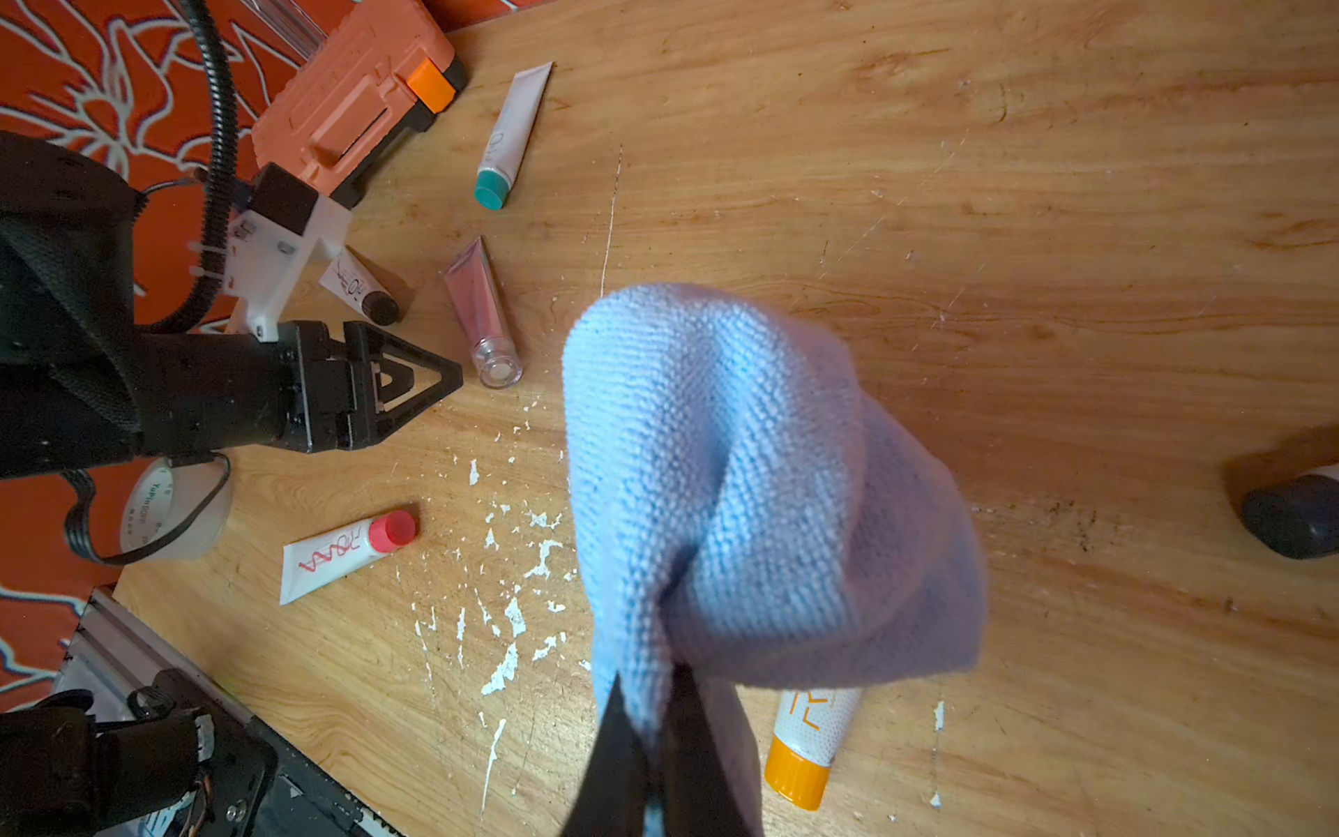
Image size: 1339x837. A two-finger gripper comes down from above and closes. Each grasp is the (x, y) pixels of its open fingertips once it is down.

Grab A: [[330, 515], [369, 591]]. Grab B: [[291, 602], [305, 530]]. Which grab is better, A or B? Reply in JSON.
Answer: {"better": "A", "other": "slips"}

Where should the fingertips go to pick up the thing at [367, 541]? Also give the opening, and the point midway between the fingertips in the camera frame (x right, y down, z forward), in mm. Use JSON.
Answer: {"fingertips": [[341, 594], [349, 518]], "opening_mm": 58, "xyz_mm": [-265, 117, 400]}

